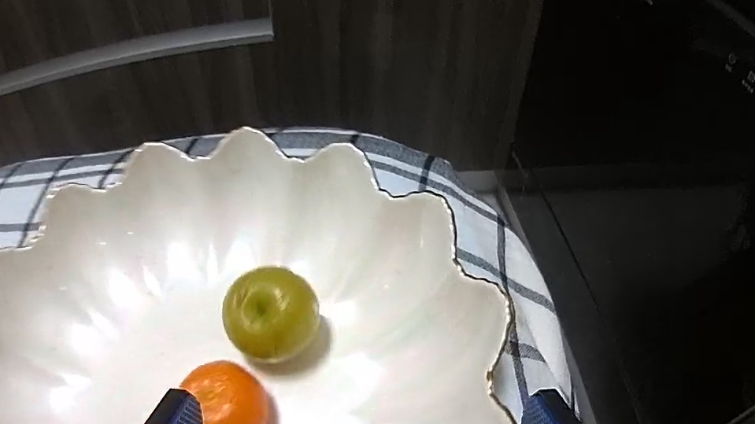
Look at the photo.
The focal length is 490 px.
Would someone who claims the orange at 235,403 lies left of the image centre be mistaken?
no
A person stands in front of the camera, facing it. Which of their hands, left or right, is nearer to the orange at 235,403?
right
